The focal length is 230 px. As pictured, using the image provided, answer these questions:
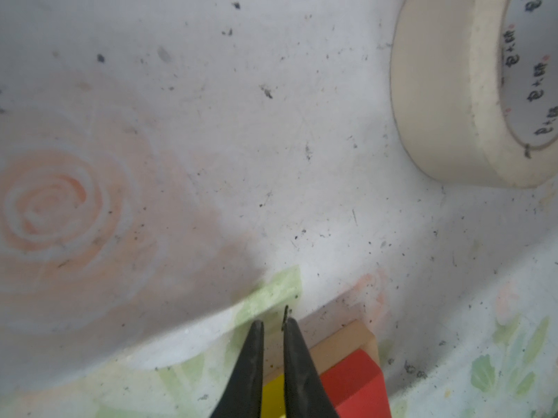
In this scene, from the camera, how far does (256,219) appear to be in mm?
106

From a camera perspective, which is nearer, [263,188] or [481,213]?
[263,188]

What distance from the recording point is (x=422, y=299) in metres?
0.16

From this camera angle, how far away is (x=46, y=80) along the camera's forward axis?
0.07m

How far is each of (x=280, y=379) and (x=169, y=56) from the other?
14.3 cm

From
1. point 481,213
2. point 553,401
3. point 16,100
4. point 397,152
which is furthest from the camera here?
point 553,401

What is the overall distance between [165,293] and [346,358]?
91 millimetres

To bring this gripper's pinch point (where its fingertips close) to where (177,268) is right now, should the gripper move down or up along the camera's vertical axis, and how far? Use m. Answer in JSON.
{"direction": "up", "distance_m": 0.025}

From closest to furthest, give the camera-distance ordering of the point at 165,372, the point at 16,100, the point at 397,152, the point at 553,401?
the point at 16,100
the point at 165,372
the point at 397,152
the point at 553,401

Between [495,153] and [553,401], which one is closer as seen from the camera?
[495,153]

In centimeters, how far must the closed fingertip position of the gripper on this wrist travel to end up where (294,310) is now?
2.9

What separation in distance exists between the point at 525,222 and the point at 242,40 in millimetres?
251

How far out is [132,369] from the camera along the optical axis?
9.7cm

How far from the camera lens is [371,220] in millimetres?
132

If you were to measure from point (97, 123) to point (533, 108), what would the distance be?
0.22 m

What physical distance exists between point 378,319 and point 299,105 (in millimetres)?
127

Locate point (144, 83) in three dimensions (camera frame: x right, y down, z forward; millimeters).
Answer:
(-47, -41, 81)

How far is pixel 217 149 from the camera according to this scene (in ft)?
0.31

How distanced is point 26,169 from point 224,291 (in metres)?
0.08

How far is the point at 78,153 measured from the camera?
0.254 ft

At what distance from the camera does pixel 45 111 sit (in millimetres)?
72

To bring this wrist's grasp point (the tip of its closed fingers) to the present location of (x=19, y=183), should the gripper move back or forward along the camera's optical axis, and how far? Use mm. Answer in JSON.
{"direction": "back", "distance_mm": 23}

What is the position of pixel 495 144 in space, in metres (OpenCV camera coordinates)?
(0.094, -0.026, 0.103)

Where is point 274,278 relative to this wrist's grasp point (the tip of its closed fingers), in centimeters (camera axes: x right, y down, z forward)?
(0.0, -1.7, 1.9)

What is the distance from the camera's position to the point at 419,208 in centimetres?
14.5

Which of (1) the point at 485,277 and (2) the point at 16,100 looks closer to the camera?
(2) the point at 16,100

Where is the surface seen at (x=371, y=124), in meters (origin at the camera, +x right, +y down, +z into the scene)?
(0.047, -0.041, 0.120)
